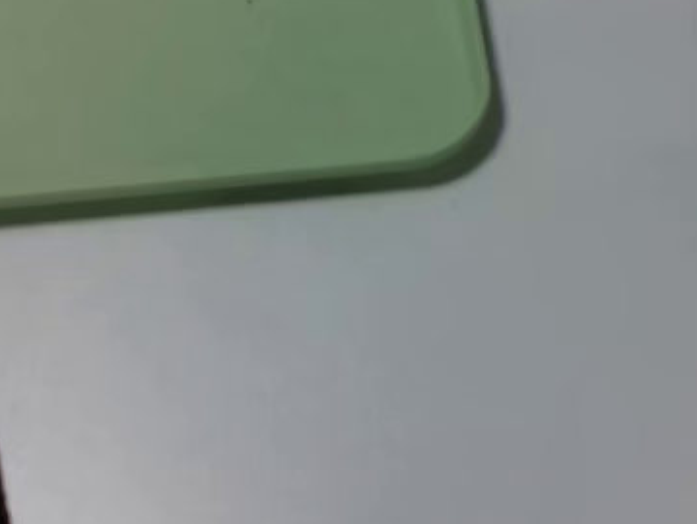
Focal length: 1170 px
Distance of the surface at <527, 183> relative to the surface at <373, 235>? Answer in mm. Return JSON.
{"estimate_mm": 58}

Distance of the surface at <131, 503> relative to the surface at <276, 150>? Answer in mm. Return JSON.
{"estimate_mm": 131}

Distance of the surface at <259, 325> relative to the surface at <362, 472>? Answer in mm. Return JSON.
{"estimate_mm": 61}

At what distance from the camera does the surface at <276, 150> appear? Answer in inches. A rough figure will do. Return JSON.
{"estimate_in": 17}

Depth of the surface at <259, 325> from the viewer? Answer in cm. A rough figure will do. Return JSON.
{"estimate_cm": 39}

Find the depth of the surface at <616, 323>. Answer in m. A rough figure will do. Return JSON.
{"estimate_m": 0.39}

